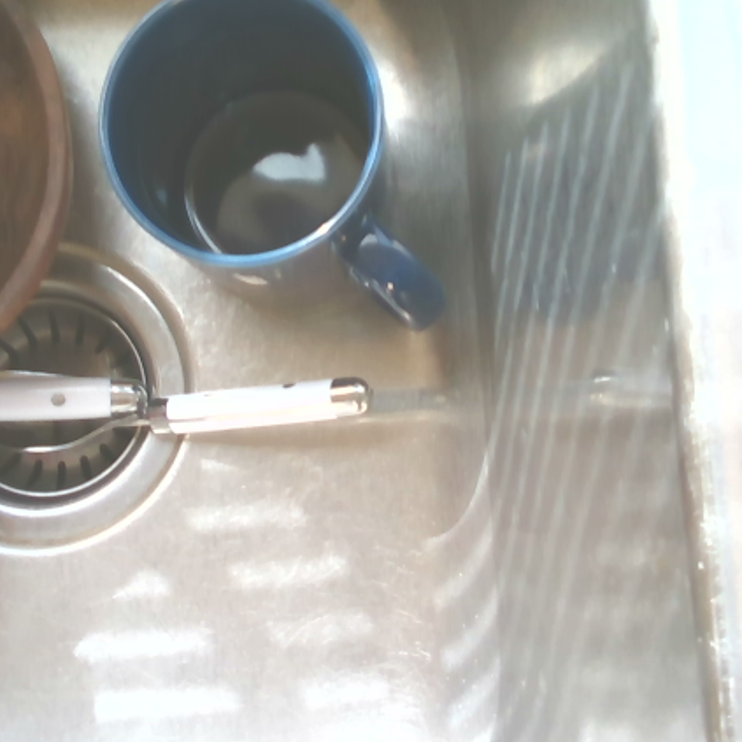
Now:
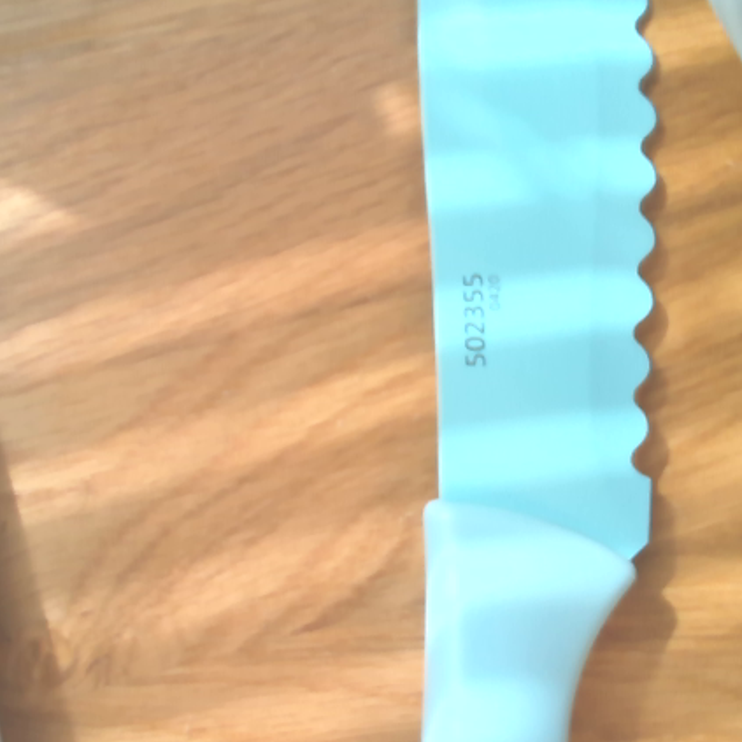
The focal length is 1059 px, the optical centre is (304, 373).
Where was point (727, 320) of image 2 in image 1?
out of view
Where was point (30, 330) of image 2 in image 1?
out of view
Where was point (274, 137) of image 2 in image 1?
out of view
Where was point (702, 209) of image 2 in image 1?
out of view
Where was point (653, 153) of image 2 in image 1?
out of view
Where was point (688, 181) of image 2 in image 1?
out of view
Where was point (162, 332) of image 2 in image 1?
out of view
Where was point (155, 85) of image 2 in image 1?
out of view
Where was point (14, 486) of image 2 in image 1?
out of view
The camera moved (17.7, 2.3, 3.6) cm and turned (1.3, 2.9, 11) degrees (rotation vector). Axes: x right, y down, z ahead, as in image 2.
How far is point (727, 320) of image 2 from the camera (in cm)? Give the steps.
Same point in image 1: out of view, so can't triangulate
Depth by eye ≈ 17.0 cm
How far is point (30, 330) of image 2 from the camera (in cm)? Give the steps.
Same point in image 1: out of view, so can't triangulate
Depth by eye ≈ 16.8 cm
